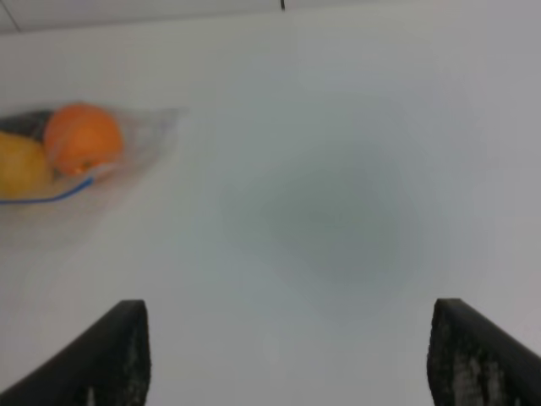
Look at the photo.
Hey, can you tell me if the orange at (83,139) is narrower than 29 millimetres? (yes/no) no
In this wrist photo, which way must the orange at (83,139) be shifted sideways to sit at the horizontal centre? right
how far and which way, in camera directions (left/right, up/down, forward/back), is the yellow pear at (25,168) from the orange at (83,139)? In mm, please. left by 59, down by 28 and forward by 7
